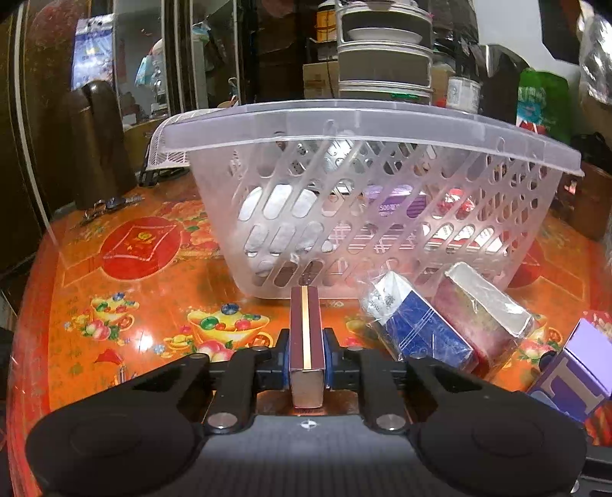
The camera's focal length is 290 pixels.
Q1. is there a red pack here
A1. Yep.

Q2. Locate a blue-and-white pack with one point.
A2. (416, 325)

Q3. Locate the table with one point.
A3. (134, 290)

